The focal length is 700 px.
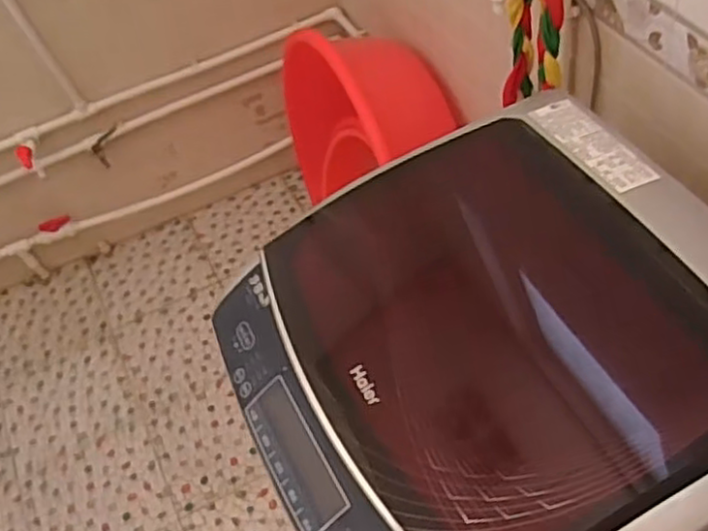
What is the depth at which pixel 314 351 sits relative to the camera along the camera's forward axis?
669mm

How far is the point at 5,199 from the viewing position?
190.1 centimetres

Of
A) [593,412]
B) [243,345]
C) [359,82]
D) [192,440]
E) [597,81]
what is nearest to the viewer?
[243,345]

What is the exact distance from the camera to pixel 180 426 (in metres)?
1.706

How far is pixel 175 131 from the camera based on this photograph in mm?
1996

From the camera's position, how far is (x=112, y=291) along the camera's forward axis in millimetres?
2046

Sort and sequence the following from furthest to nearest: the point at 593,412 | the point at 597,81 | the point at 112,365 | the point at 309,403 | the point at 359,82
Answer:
the point at 112,365, the point at 359,82, the point at 597,81, the point at 593,412, the point at 309,403

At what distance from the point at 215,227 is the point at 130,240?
24.3cm

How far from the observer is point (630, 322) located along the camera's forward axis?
78.2 cm

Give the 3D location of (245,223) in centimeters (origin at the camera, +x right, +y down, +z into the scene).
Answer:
(-31.1, -11.4, 214.8)

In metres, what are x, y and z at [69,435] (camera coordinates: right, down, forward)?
(-0.678, 0.416, 1.743)

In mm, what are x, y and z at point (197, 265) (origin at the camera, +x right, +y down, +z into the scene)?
(-437, 11, 2073)

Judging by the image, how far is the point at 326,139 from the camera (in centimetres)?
181.9

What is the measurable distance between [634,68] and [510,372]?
1.439ft

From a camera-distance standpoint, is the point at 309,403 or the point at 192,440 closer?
the point at 309,403

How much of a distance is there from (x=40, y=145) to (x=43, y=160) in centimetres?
3.5

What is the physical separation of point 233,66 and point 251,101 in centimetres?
11.9

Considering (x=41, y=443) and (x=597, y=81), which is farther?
(x=41, y=443)

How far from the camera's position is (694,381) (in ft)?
2.340

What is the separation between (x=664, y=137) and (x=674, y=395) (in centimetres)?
35.1

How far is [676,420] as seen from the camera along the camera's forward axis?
75.7 centimetres

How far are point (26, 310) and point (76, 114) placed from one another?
574 millimetres

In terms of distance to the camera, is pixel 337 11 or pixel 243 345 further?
pixel 337 11
